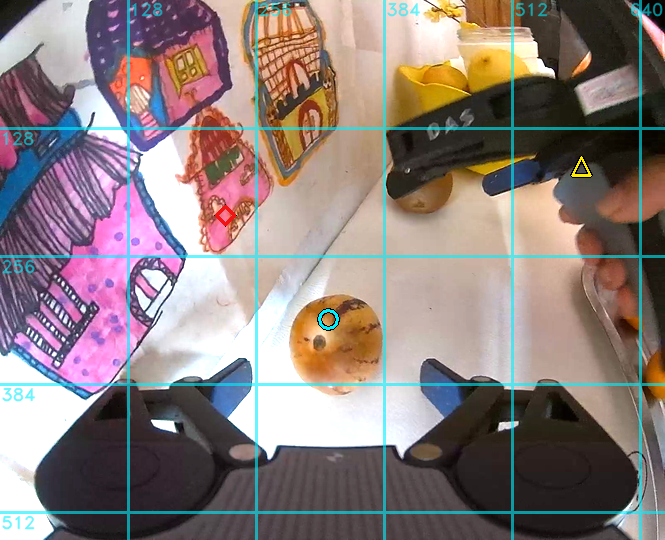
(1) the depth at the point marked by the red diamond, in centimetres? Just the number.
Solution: 12.2
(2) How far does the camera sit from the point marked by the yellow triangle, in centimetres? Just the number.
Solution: 10.4
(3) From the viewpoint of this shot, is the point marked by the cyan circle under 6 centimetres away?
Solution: No
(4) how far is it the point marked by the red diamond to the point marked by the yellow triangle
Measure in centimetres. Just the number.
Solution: 16.7
